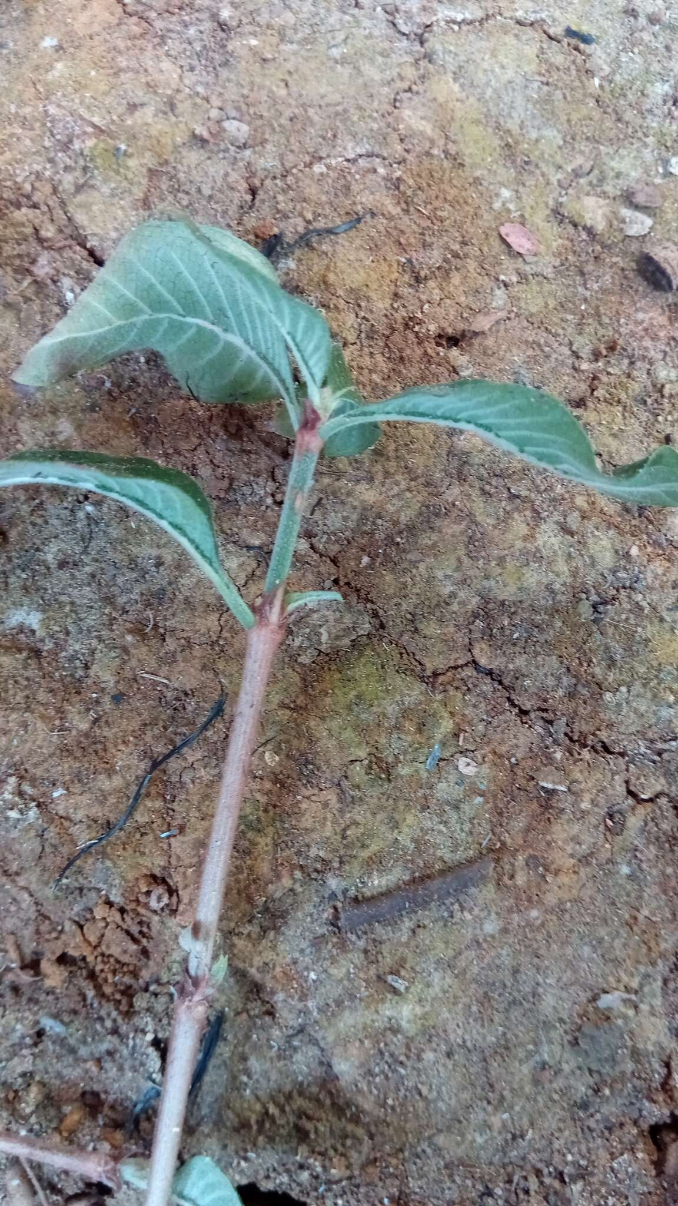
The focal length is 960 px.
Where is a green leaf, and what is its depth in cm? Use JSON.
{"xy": [190, 318], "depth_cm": 14.1}
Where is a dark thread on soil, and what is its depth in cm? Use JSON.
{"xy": [141, 791], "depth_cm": 15.8}
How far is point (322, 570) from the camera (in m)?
0.17
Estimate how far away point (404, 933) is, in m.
0.16
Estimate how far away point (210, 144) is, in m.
0.18
